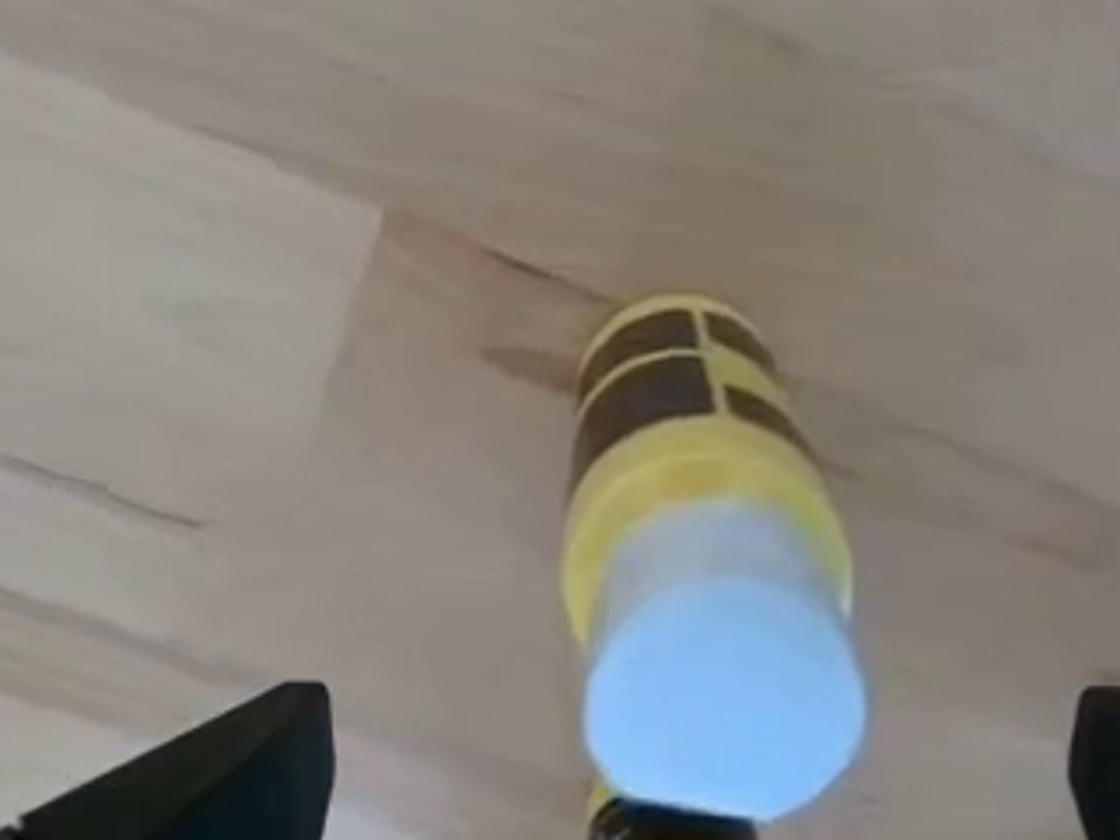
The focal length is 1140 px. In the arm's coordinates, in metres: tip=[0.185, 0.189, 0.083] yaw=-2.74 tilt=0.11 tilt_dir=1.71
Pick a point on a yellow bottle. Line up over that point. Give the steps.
Yellow bottle: pixel (712, 568)
Spot straight below the gripper: (717, 733)
Error right in the image ≈ -0.001 m
Error up in the image ≈ 0.016 m
Image right, in the arm's axes = (cos(yaw), sin(yaw)) = (cos(-2.74), sin(-2.74)) = (-0.920, -0.391)
Image up, in the arm's axes = (-sin(yaw), cos(yaw)) = (0.391, -0.920)
Move = error right · image right + error up · image up = -0.001 · (-0.920, -0.391) + 0.016 · (0.391, -0.920) = (0.007, -0.014) m
Goal = tip + move = (0.185, 0.189) + (0.007, -0.014) = (0.192, 0.175) m
Distance to move = √(0.007² + (-0.014)²) = 0.016 m
Lined up before moving (within 0.02 m)? 0.016 < 0.02, so yes
